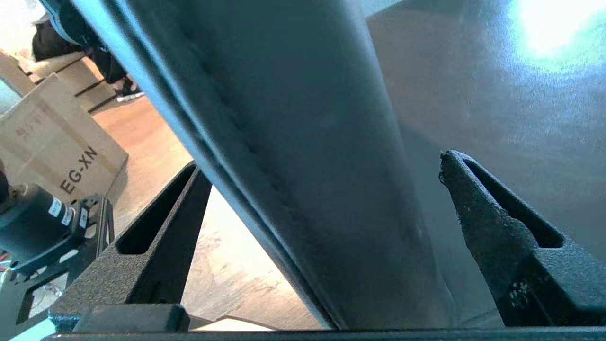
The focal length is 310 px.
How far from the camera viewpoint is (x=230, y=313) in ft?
2.604

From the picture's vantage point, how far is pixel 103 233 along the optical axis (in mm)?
437

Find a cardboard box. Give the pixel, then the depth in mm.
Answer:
[52, 137], 1151 mm

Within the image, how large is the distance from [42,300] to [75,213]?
12.2cm

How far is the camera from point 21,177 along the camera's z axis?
3.329ft

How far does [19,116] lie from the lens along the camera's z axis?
1.051 meters

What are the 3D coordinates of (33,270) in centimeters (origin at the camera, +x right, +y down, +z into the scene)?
(-37.5, 13.6, 41.0)

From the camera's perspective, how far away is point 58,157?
115.9 cm

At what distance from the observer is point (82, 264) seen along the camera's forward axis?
0.400 metres

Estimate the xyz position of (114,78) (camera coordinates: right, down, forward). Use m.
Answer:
(-1.261, -0.620, 1.975)

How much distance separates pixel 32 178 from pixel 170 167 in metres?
0.467

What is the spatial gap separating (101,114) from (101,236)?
2.060 meters

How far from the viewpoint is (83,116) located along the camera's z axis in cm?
130.6

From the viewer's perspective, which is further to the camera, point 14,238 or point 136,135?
point 136,135

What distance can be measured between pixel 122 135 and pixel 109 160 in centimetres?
40.6

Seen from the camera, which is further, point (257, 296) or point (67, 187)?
point (67, 187)

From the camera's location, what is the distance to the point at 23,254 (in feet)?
1.308
